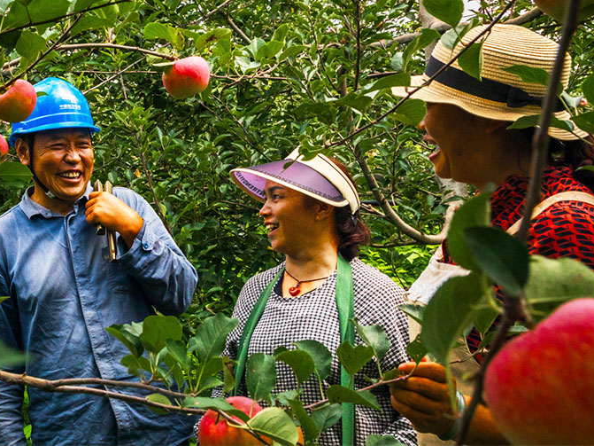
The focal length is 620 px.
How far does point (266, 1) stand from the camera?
11.7 feet

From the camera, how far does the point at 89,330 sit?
78.7 inches

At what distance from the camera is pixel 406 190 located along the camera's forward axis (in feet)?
10.3

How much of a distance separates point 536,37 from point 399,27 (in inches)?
84.5

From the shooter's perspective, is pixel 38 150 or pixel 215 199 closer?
pixel 38 150

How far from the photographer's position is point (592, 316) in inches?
12.8

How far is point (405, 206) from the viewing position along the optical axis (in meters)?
2.93

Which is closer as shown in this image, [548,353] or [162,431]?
[548,353]

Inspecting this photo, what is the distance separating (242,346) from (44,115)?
3.42 feet

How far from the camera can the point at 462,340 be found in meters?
1.12

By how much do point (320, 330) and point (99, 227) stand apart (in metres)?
0.80

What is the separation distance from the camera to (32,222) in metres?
2.12

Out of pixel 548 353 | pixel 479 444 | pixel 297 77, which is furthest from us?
pixel 297 77

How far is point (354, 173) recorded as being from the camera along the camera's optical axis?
3131 mm

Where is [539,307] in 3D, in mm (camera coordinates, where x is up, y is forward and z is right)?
(-50, 371, 144)

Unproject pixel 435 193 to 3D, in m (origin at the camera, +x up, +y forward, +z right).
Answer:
(0.15, 3.10, 0.69)

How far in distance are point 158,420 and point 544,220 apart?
1.46m

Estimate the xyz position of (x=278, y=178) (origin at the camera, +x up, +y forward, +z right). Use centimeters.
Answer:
(17, 232, -7)

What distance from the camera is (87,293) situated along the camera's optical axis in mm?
2033

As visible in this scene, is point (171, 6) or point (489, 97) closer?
point (489, 97)

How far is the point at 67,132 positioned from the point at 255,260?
135cm

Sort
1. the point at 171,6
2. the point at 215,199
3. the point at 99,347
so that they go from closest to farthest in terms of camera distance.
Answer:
1. the point at 171,6
2. the point at 99,347
3. the point at 215,199

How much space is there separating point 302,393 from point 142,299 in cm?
63
